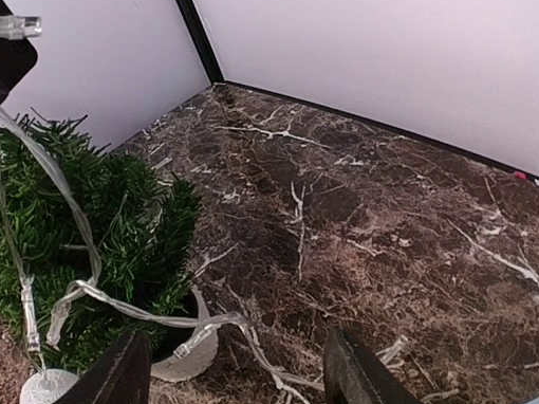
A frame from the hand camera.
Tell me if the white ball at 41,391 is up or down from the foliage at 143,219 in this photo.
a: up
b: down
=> b
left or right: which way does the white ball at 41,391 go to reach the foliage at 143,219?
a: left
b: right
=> b
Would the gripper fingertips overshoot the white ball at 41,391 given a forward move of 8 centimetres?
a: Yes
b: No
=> a
